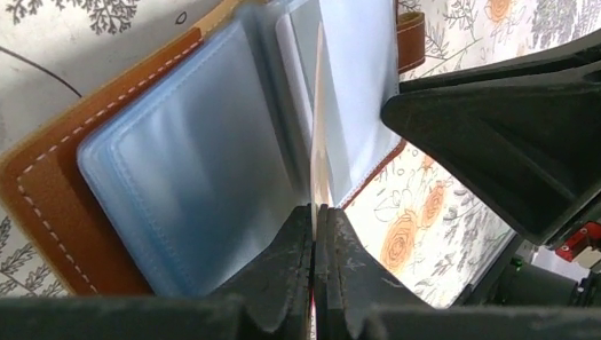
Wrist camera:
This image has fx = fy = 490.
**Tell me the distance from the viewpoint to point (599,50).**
Around 17.1 cm.

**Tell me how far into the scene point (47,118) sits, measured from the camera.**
Around 10.9 cm.

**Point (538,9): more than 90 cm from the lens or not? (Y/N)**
N.

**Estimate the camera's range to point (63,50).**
Around 10.8 cm.

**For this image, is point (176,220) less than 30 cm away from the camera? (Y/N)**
Y.

